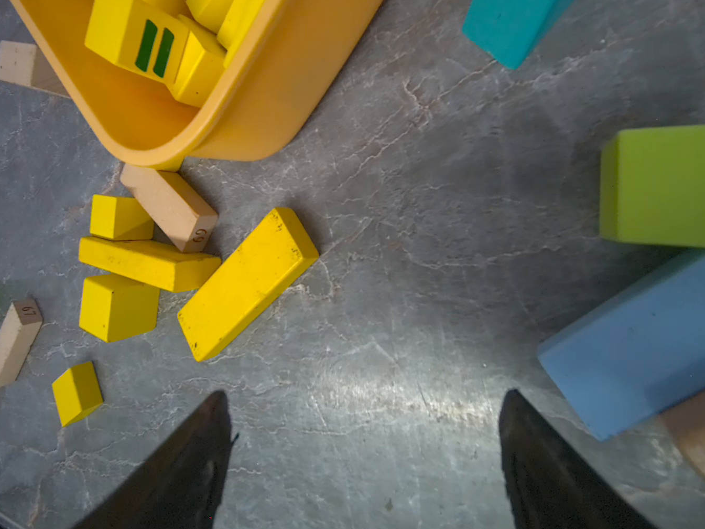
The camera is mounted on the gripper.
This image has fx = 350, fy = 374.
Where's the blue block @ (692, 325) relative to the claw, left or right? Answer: Right.
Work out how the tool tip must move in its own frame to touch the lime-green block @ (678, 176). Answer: Right: 8.4 cm, up: 5.4 cm and forward: 2.6 cm.
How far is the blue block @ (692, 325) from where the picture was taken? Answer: 10.3 cm.
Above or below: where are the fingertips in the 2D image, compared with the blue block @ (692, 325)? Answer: Below.
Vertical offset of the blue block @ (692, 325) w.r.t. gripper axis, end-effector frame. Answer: Up: 1.4 cm.
